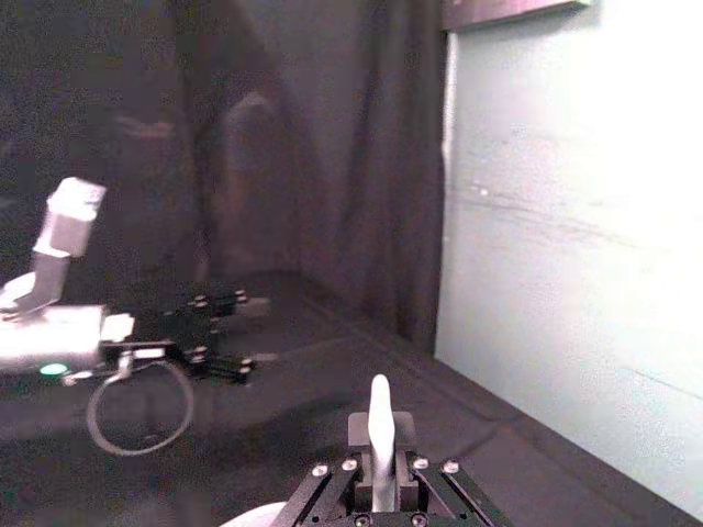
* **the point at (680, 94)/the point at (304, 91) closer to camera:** the point at (680, 94)
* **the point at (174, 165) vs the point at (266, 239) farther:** the point at (266, 239)
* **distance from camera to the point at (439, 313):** 1.01m
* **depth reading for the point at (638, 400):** 0.67m
